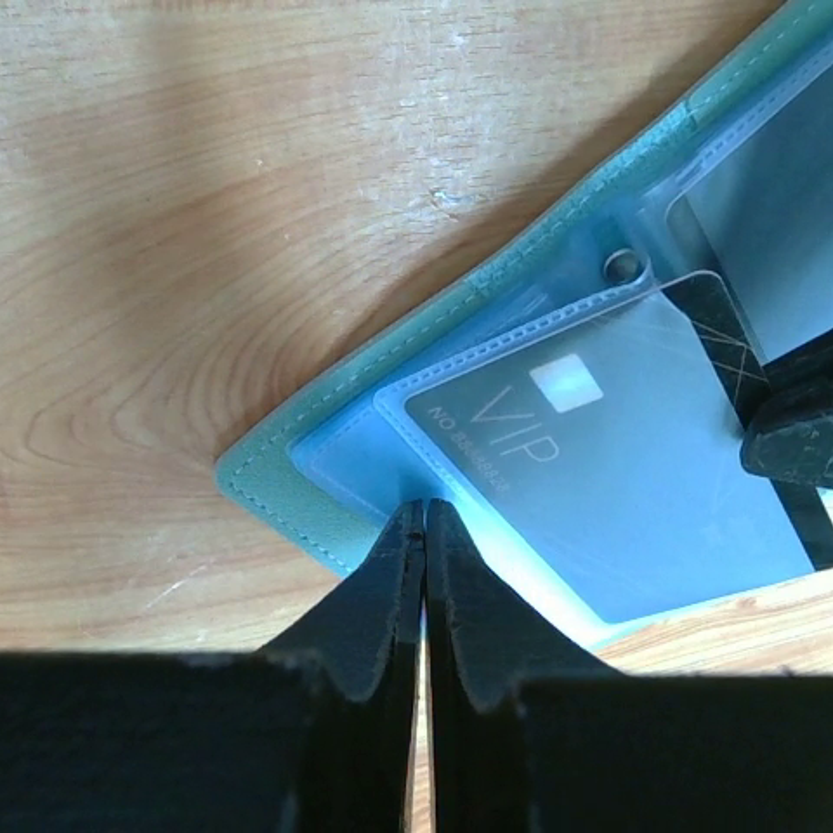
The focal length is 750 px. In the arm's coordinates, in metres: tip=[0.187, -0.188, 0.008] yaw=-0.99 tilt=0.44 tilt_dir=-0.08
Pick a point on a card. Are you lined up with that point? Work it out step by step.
Card: at (582, 471)
Where the gripper would land: (415, 495)
Gap right in the image: about 0.025 m
Gap up in the image: about 0.016 m
Image right, in the arm's axes = (cos(yaw), sin(yaw)) = (cos(-0.99), sin(-0.99)) = (0.549, -0.836)
Image up, in the arm's axes = (-sin(yaw), cos(yaw)) = (0.836, 0.549)
Move = gap right * image right + gap up * image up = 0.025 * (0.549, -0.836) + 0.016 * (0.836, 0.549) = (0.027, -0.012) m
Goal = tip + move = (0.187, -0.188) + (0.027, -0.012) = (0.214, -0.200) m
Length of the move = sqrt(0.027^2 + (-0.012)^2) = 0.030 m
Lined up (within 0.02 m)? 0.030 >= 0.02, so no
